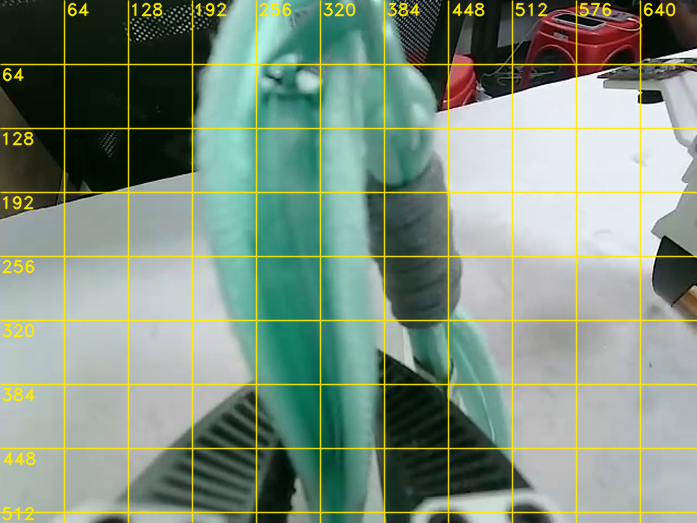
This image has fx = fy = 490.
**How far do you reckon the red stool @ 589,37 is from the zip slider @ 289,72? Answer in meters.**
1.773 m

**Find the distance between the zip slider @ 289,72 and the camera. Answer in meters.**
0.090 m

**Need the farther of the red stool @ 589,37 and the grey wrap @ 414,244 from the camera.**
The red stool

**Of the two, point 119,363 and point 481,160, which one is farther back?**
Point 481,160

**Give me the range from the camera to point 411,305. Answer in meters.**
0.127 m

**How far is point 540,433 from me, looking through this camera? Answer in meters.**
0.248 m

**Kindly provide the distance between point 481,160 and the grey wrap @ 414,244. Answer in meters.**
0.350 m

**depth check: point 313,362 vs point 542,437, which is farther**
Point 542,437

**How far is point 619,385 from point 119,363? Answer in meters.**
0.289 m

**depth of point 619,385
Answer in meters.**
0.264 m

